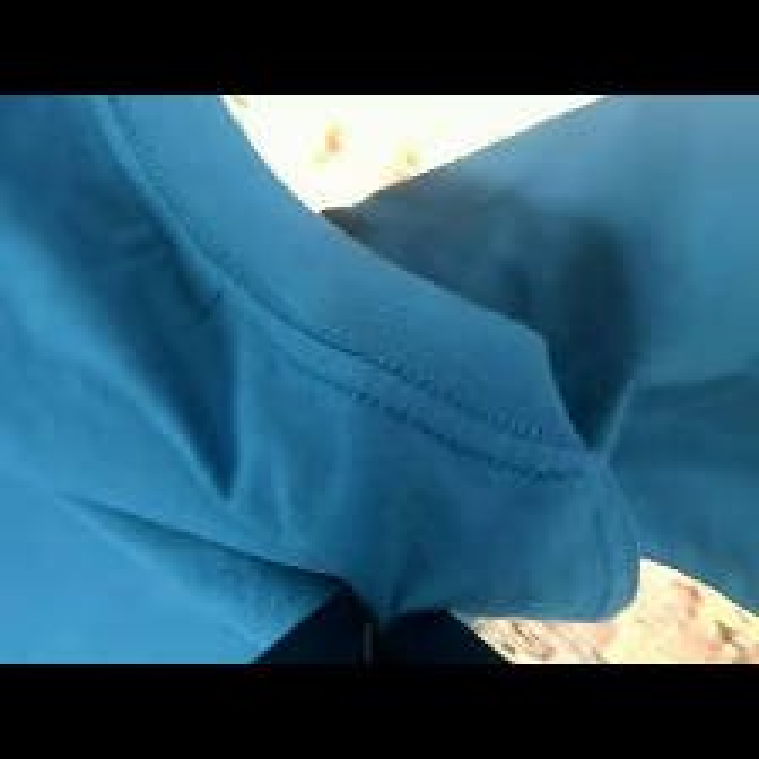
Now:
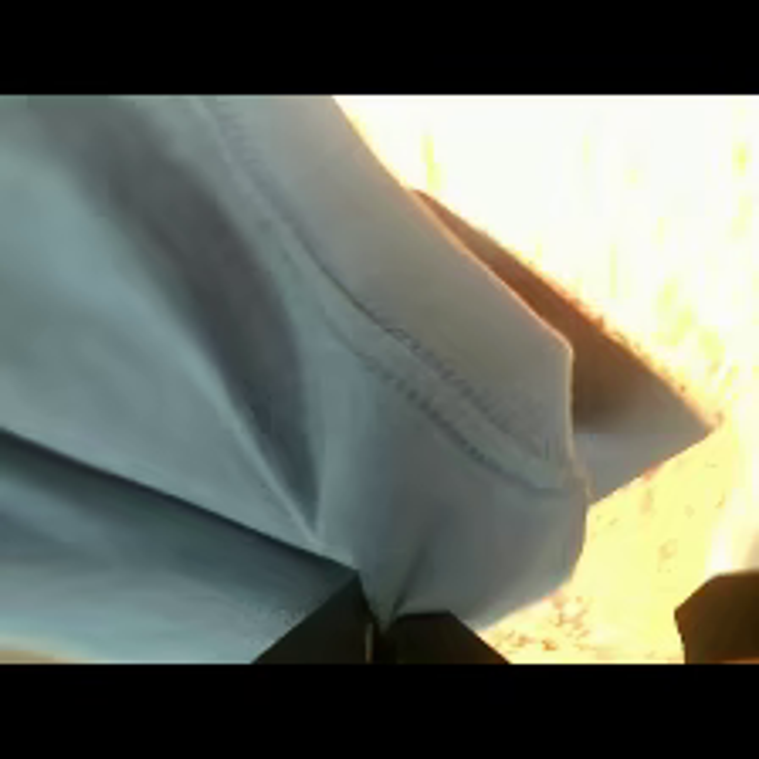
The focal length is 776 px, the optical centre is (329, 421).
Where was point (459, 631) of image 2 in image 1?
on the gripper
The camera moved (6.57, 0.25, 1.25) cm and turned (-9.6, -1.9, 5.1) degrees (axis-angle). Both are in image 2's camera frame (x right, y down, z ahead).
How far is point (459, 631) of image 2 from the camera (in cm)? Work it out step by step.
Match in image 1: it moves with the camera, so can't triangulate
Estimated depth: about 15.0 cm
